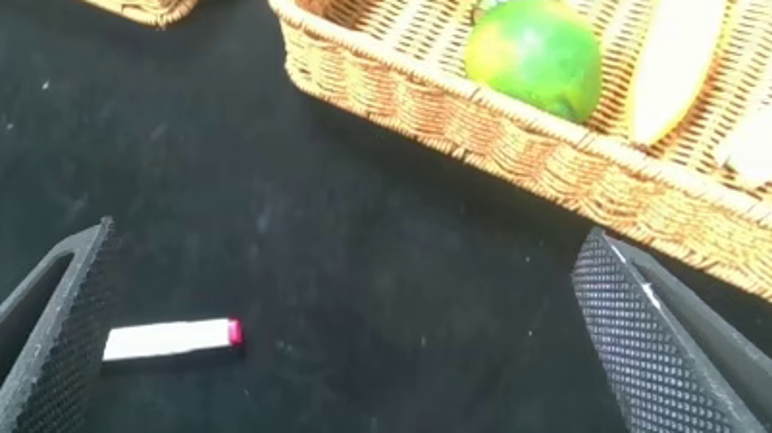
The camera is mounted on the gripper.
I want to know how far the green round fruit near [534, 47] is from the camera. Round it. ~30 cm.
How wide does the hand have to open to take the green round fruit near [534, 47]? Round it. ~7 cm.
